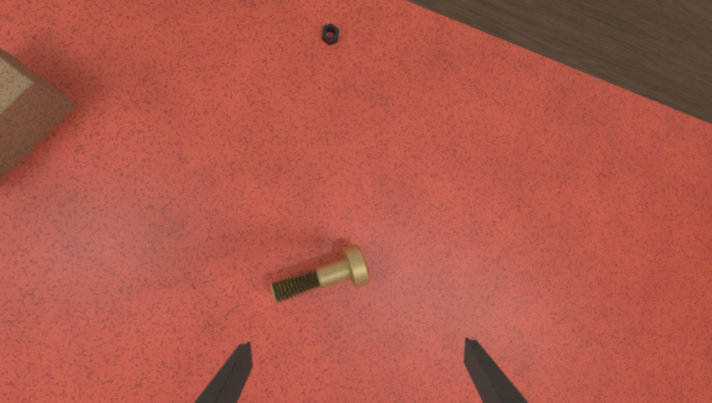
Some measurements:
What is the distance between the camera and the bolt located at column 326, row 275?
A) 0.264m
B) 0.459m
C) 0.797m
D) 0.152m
A
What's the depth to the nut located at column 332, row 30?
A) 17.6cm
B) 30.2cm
B
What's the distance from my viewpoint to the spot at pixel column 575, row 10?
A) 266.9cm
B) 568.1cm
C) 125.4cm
C
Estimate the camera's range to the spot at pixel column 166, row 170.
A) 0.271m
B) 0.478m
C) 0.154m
A
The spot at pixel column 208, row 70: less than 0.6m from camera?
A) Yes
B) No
A
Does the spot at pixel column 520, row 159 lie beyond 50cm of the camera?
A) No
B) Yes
A
